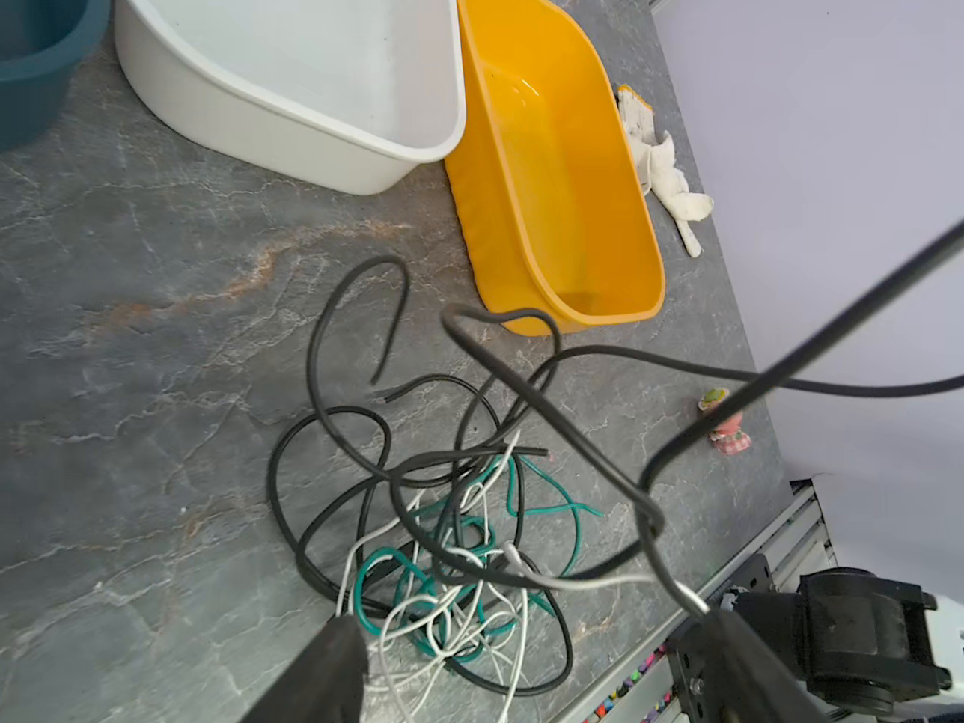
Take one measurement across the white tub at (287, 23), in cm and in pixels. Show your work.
Actual span ≈ 16.6 cm
Edge pixels: (118, 55), (459, 55)
Span in pixels = 459 - 118 = 341 px
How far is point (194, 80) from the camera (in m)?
0.204
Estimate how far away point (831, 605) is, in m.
0.383
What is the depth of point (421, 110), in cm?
31.1
